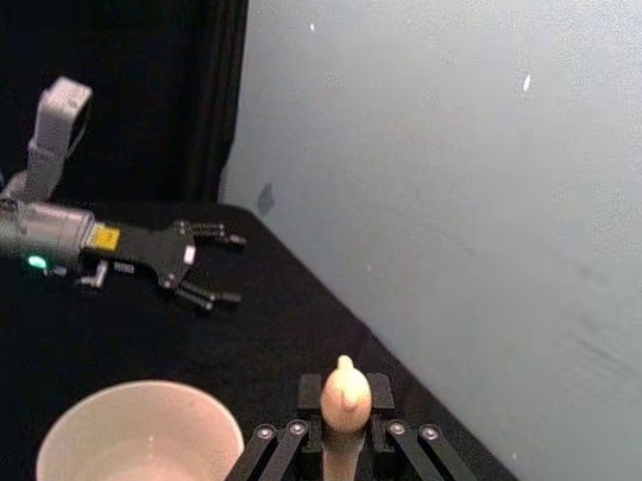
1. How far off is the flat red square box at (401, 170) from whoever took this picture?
No flat red square box in view, so I can't say.
2. Please give distance of point (92, 276) from the cup at (140, 455).
roughly 6.3 in
3. Which is more close to camera, point (388, 361) or point (92, 424)?
Point (92, 424) is closest.
4. What distance separates point (71, 80) from the camera?
I'd say 34.3 in.
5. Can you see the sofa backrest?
no
